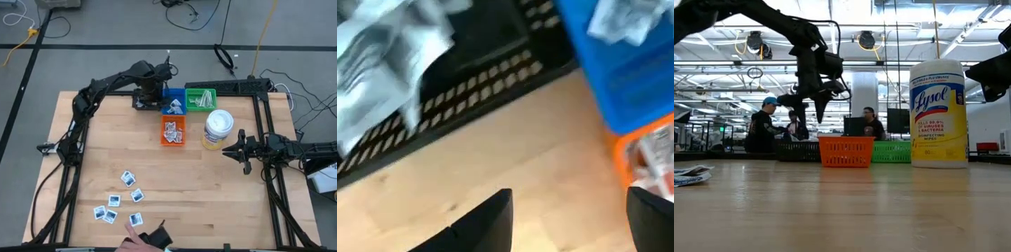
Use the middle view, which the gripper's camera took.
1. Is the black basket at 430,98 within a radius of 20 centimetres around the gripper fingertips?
yep
